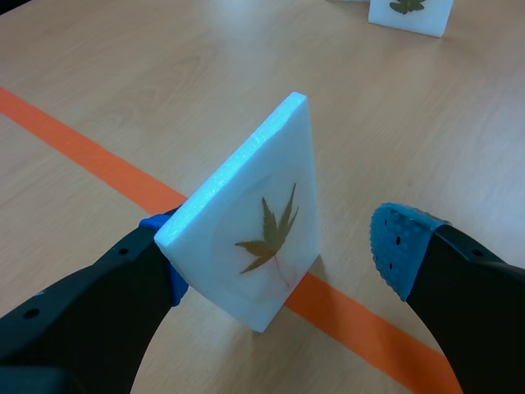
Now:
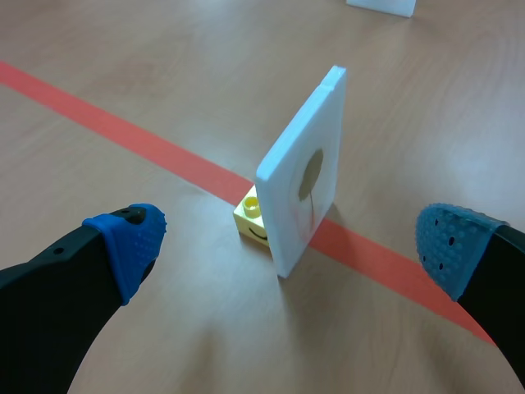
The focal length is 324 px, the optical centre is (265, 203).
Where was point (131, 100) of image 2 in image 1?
[127, 133]
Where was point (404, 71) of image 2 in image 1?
[432, 102]
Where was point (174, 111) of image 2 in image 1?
[170, 146]
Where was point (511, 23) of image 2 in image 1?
out of view
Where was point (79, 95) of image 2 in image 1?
[76, 126]
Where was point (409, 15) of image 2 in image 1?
[440, 34]
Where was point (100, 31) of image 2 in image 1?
[105, 55]
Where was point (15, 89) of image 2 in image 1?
[14, 119]
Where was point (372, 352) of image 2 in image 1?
out of view
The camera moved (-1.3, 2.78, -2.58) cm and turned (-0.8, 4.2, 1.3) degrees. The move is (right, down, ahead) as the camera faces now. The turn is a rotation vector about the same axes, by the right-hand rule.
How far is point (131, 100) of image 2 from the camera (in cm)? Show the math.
Same point in image 1: (127, 133)
Lens distortion: small
Without the rotation = (127, 133) rotated by (0.8, -4.2, -1.3) degrees = (96, 129)
Parallax in x = 96 - 131 = -35 px
Pixels from centre = 96 - 265 = -169 px
Depth = (focal length * move right - pixels from centre * move ahead) / parallax = (324 * (-1.3) - (-169) * (-2.58)) / (-35) = (-421.2 - 436.02) / (-35) = -857.22 / (-35) = 24.5 cm
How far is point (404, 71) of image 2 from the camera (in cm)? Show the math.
Same point in image 1: (432, 102)
Lens distortion: small
Without the rotation = (432, 102) rotated by (0.8, -4.2, -1.3) degrees = (401, 97)
Parallax in y = 97 - 71 = 26 px
Pixels from centre = 97 - 203 = -106 px
Depth = (focal length * move down - pixels from centre * move ahead) / parallax = (324 * 2.78 - (-106) * (-2.58)) / 26 = (900.72 - 273.48) / 26 = 627.24 / 26 = 24.1 cm
